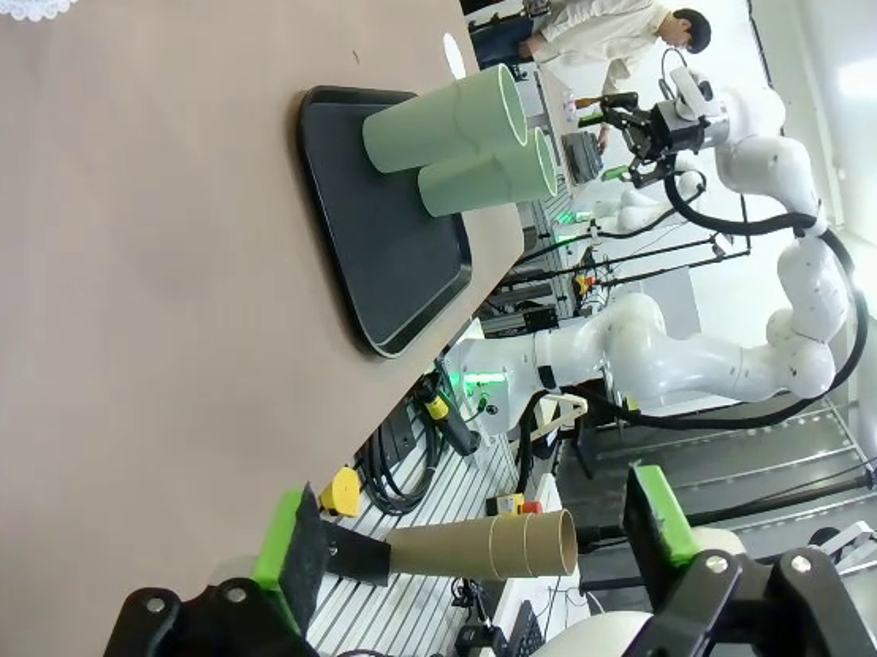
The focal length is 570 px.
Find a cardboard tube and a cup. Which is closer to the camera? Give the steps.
Cardboard tube: at (550, 534), depth ≈ 64.2 cm
Cup: at (469, 117), depth ≈ 52.1 cm
Compare the depths: 52.1 < 64.2
Answer: cup
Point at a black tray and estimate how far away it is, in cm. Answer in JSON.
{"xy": [402, 260], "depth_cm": 62.6}
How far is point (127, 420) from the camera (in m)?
0.249
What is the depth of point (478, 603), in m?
0.845
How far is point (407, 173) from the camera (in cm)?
66.9
